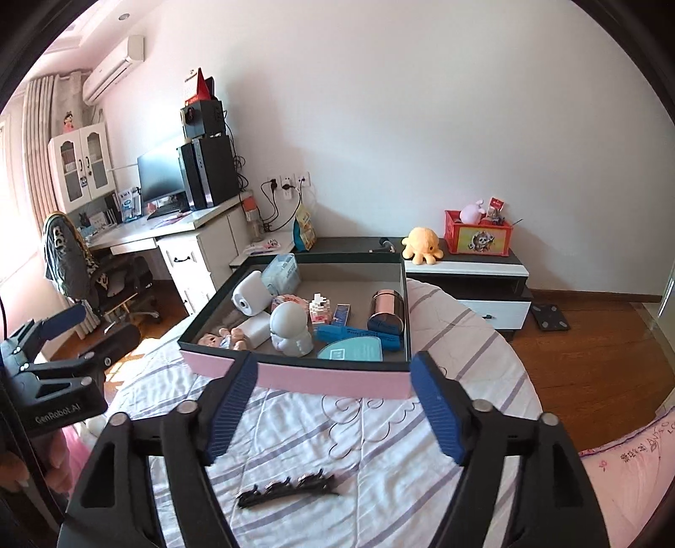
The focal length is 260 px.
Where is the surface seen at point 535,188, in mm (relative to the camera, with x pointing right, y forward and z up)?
(1139, 1048, 567)

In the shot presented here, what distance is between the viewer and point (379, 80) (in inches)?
38.24

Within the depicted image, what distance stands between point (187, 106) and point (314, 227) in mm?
1031

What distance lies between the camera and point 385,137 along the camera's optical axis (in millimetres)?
1135

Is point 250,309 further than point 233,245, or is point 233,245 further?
point 233,245

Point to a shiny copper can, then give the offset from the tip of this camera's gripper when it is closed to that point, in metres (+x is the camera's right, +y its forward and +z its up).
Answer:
(386, 310), offset (0.066, 0.186, 0.011)

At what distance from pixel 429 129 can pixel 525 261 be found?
98.4 cm

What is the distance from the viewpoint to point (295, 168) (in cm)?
131.4

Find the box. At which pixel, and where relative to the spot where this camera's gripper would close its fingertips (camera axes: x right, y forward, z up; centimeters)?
(295, 374), offset (-4.0, 13.1, -5.3)

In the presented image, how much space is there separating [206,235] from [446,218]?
1.191 meters

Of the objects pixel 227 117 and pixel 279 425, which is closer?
pixel 279 425

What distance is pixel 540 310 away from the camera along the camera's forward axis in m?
1.254

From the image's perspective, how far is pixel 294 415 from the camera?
25.4cm

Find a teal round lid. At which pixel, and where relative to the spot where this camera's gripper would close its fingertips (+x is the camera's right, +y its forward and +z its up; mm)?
[349,350], offset (18, 147, -29)

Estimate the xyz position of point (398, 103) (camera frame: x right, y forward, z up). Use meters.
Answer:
(0.328, 1.023, 0.921)

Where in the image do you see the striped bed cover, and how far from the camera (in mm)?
(379, 455), 203 mm

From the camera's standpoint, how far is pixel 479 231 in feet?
3.543

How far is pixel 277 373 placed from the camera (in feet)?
0.869

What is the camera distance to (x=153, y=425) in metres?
0.064

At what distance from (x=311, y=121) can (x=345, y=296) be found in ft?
3.809

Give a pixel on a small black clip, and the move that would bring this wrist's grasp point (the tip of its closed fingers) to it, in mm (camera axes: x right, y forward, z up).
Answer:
(287, 489), offset (-41, 46, -138)

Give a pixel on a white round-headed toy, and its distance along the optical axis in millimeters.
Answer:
[290,326], 301 millimeters

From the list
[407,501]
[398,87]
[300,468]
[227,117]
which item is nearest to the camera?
[407,501]
